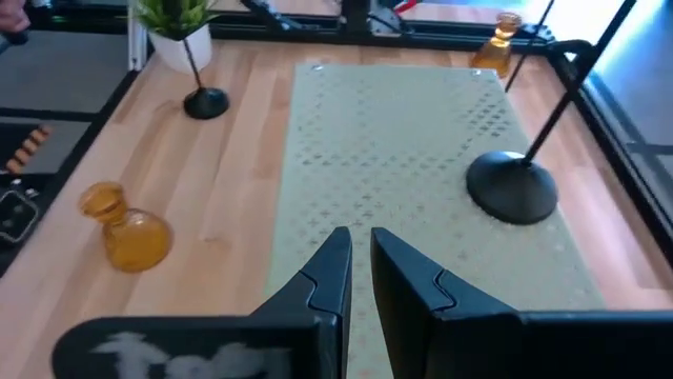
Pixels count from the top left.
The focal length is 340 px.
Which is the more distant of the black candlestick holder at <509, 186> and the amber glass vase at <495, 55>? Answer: amber glass vase
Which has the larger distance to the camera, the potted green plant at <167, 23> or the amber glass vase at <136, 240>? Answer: potted green plant
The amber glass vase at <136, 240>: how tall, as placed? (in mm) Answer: 89
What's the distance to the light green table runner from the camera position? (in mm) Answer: 296
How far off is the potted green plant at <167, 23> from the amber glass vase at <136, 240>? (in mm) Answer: 331
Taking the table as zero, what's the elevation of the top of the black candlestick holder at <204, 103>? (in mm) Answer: 25
